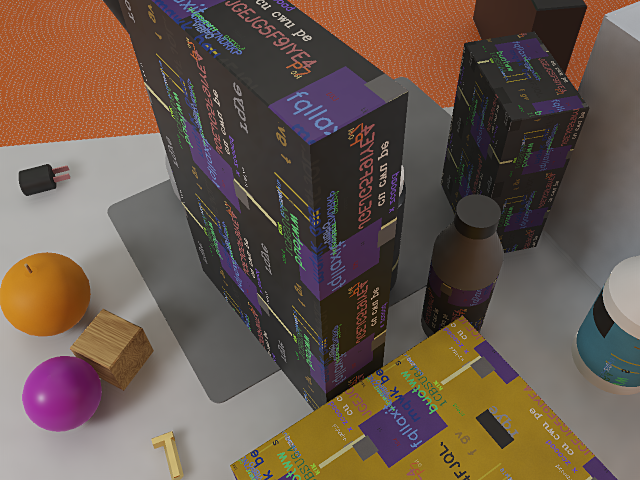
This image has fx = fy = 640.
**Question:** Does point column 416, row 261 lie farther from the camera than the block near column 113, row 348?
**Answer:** Yes

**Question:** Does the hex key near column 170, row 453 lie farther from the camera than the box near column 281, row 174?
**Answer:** Yes

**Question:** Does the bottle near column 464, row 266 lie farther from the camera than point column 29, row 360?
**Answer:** No

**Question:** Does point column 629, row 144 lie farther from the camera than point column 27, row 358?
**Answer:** No

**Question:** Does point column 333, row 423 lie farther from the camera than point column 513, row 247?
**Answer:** No

